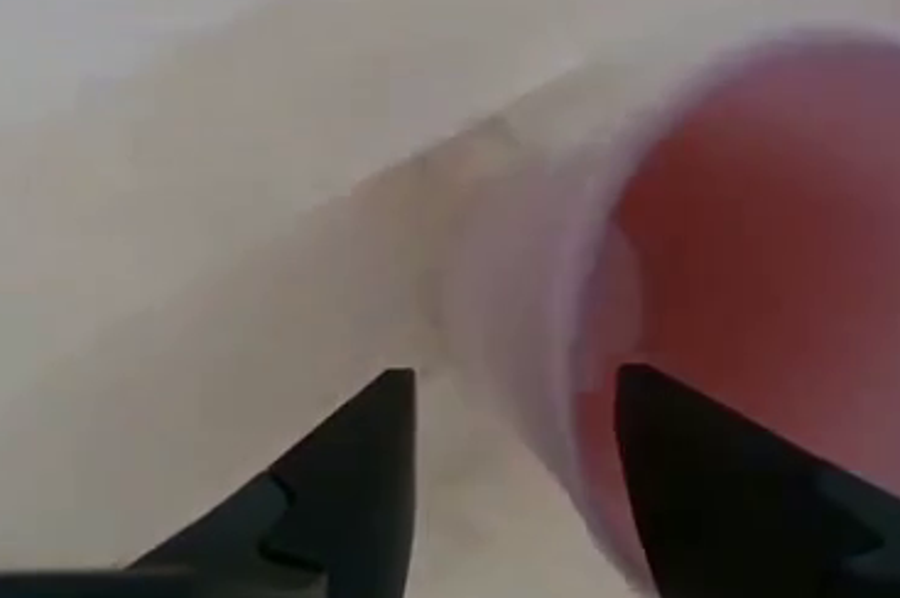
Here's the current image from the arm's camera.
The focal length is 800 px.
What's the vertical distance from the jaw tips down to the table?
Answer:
90 millimetres
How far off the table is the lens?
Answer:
193 millimetres
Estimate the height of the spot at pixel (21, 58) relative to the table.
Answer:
0 millimetres
